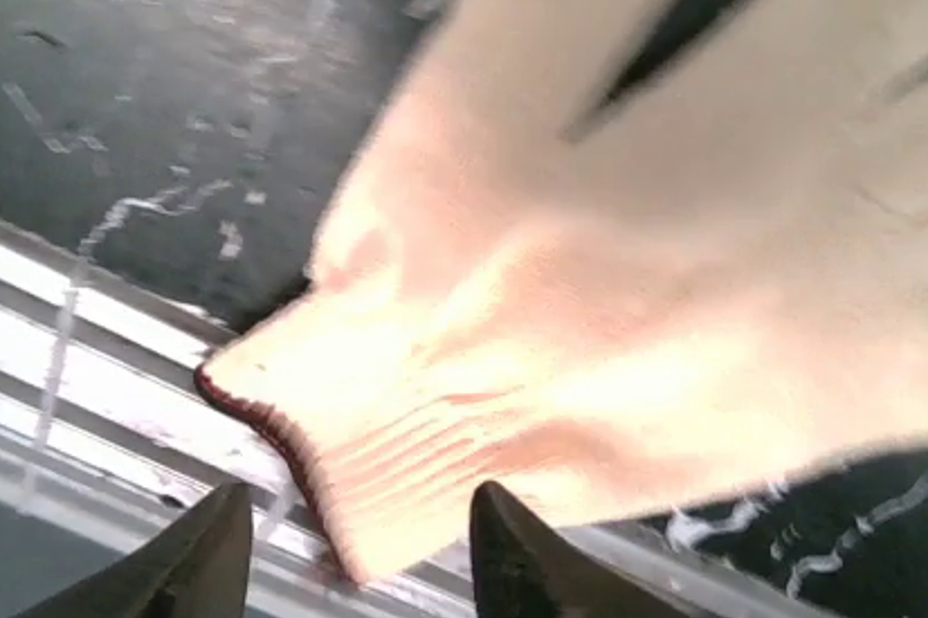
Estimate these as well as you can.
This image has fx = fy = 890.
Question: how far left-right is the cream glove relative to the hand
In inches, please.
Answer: Right: 3.3 inches.

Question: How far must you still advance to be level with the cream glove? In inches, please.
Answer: 1.9 inches.

